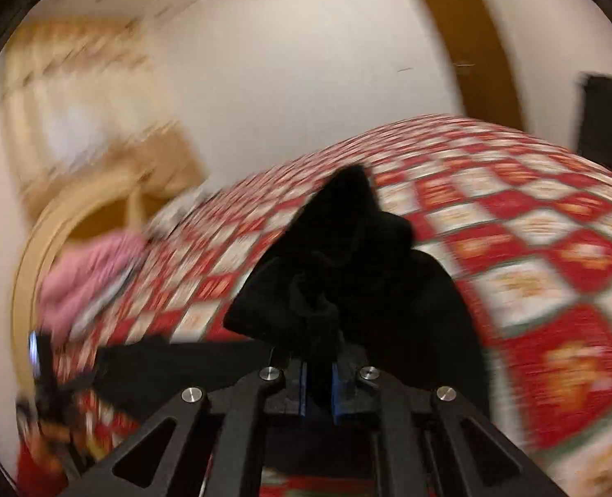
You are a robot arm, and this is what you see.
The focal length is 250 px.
> farther from camera: the spot at pixel x=494, y=206 than the spot at pixel x=230, y=79? Yes or no?
no
> So is the spot at pixel x=234, y=58 further from the camera than 2.5 meters, would you say? Yes or no?
no
> Quick sanity check: the spot at pixel x=186, y=110 more than 1 meter out from the camera? Yes or no?
yes
> Can you see whether the spot at pixel x=307, y=108 or the spot at pixel x=257, y=230 is farther from the camera?
the spot at pixel x=307, y=108
> Along the viewing direction, how far away is the spot at pixel x=300, y=62 (m)? Roughly is fine.
around 1.7 meters
